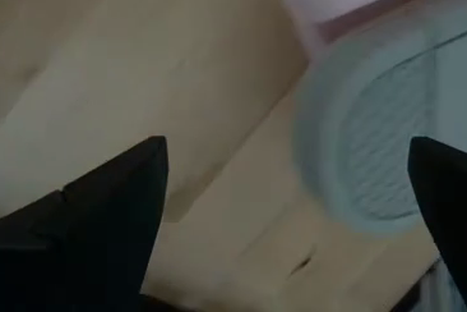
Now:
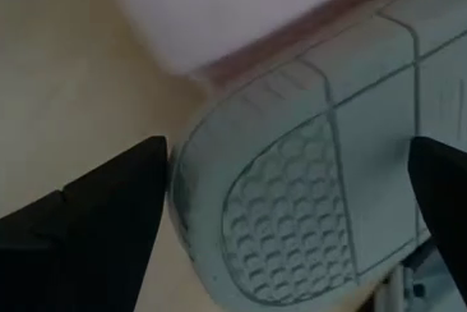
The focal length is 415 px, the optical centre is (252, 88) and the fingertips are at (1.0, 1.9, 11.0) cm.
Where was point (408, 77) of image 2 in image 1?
out of view
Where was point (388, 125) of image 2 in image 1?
out of view
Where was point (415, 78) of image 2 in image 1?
out of view
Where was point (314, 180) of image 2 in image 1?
[414, 104]
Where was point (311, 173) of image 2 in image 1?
[413, 98]
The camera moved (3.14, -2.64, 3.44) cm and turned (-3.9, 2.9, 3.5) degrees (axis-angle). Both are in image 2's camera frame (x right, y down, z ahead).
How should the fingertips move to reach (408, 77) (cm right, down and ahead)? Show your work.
In image 1: out of view, so can't triangulate
Depth by eye ≈ 9.8 cm
Right of the camera = (x - centre x) × depth / focal length = (408 - 252) × 9.8 / 415 = 3.7 cm
Down from the camera = (y - centre y) × depth / focal length = (77 - 88) × 9.8 / 415 = -0.3 cm
Offset = (right, down, depth) - fingertips = (3.7, -0.3, 9.8) - (1.0, 1.9, 11.0) = (2.7, -2.2, -1.2) cm
Between the fingers? no
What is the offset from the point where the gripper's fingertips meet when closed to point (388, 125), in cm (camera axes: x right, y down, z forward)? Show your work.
In image 1: out of view, so can't triangulate
Depth by eye ≈ 10.2 cm
Right of the camera = (x - centre x) × depth / focal length = (388 - 252) × 10.2 / 415 = 3.3 cm
Down from the camera = (y - centre y) × depth / focal length = (125 - 88) × 10.2 / 415 = 0.9 cm
Offset = (right, down, depth) - fingertips = (3.3, 0.9, 10.2) - (1.0, 1.9, 11.0) = (2.3, -1.0, -0.8) cm
Between the fingers? maybe
